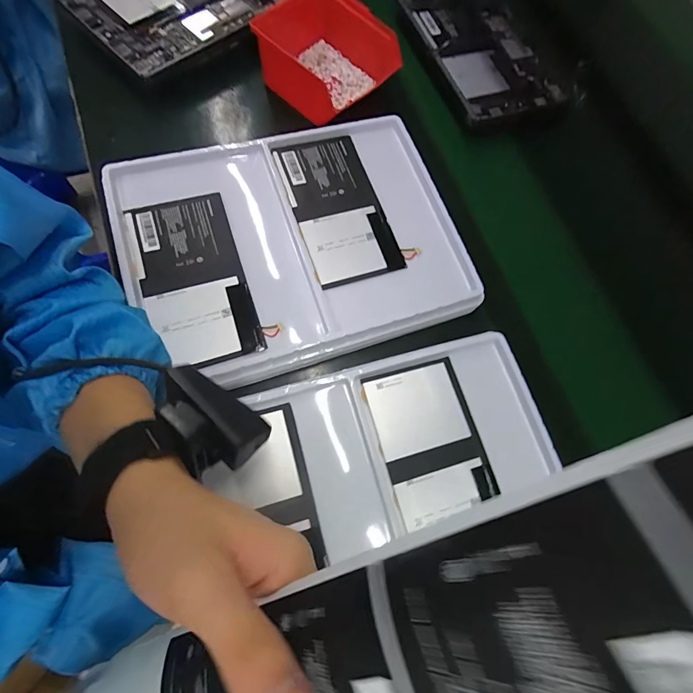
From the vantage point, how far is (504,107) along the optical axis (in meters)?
0.469

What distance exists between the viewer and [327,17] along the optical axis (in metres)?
0.456

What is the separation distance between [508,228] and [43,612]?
66.9cm

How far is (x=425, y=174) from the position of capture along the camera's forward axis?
39.6 cm

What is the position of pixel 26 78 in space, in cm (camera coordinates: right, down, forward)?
(-49.6, -41.6, 58.3)

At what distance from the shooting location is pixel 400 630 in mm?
108

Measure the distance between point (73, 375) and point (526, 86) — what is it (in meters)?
0.621

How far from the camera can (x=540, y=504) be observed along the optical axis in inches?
3.57

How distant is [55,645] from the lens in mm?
331

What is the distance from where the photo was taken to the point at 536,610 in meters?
0.085

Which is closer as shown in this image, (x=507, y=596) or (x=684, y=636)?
(x=684, y=636)

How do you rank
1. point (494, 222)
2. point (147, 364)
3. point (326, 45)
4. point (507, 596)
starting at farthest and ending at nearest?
point (494, 222)
point (326, 45)
point (147, 364)
point (507, 596)

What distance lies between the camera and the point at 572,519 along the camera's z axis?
86mm

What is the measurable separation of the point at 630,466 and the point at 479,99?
1.793 ft

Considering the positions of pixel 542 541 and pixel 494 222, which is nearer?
pixel 542 541

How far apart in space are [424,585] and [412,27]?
648mm

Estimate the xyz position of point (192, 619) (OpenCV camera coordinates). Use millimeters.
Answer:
(-55, 98, 129)

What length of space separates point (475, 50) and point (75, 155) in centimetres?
68.2

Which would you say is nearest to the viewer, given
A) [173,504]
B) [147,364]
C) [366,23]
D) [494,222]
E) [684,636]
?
[684,636]

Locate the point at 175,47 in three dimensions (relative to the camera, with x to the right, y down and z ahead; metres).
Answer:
(-0.197, -0.347, 0.430)

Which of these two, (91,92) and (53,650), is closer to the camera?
(53,650)

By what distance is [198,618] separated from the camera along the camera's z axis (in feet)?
0.423

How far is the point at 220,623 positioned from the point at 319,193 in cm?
37.0
